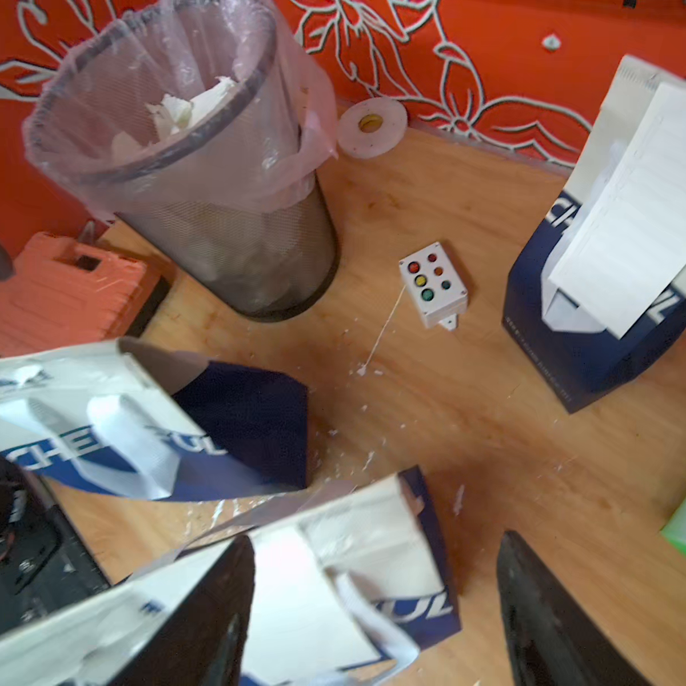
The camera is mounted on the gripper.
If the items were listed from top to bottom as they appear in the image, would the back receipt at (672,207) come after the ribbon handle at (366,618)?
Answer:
no
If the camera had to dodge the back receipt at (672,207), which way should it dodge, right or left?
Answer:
left
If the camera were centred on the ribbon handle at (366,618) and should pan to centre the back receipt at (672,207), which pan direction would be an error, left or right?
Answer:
left
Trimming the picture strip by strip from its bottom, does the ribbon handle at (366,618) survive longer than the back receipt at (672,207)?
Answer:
no
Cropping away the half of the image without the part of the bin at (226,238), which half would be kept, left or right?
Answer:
left
